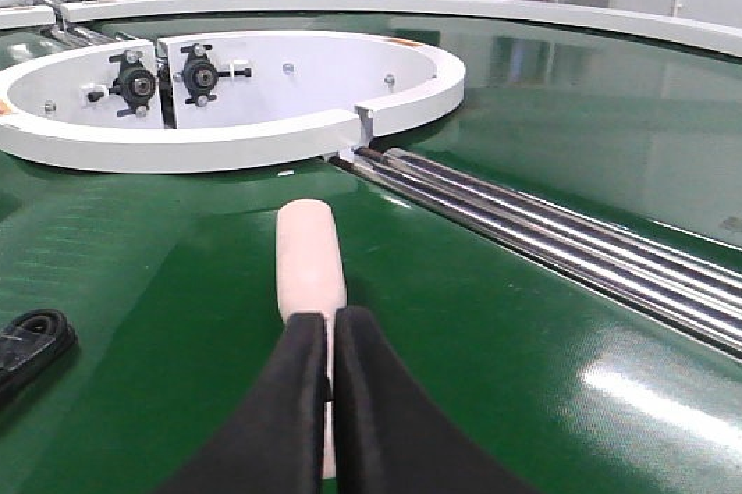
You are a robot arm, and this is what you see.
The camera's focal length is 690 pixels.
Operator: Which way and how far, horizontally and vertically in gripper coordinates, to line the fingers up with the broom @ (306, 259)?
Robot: left by 0.9 cm, down by 11.3 cm
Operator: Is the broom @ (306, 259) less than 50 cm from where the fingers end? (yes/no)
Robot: yes
